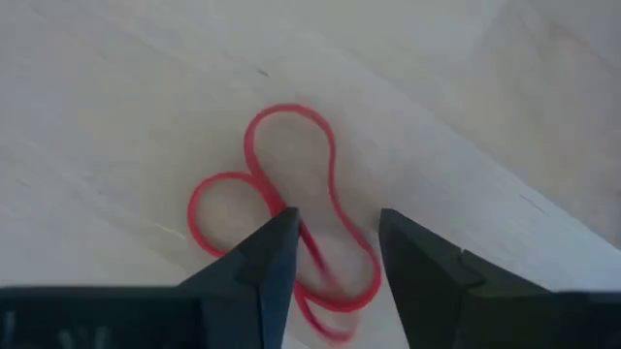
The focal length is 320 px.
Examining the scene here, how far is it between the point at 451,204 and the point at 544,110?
1.70 inches

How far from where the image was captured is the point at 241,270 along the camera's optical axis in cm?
6.3

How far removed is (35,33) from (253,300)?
0.353 feet

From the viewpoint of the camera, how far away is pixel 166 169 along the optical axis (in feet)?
0.34

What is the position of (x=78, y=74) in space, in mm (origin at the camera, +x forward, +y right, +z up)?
(98, -72, 31)

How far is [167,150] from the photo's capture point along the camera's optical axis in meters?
0.10

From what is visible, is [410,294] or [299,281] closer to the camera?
[410,294]

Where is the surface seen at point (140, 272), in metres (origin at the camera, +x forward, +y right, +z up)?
(0.107, -0.057, -0.034)

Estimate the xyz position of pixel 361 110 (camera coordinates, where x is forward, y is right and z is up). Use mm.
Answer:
(102, 17, 21)

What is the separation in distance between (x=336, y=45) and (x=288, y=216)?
0.181ft

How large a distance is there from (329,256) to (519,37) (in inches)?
3.71

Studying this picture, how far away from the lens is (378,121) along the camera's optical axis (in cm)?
10.2

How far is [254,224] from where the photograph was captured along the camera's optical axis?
106 mm

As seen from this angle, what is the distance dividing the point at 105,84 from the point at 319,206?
78 mm

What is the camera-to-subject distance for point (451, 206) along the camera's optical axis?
0.351ft

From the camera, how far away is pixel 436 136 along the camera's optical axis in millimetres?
104

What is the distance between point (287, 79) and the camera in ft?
0.33

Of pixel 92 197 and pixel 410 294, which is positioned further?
pixel 92 197

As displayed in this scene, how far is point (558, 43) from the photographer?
10.1 centimetres

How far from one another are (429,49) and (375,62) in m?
0.02
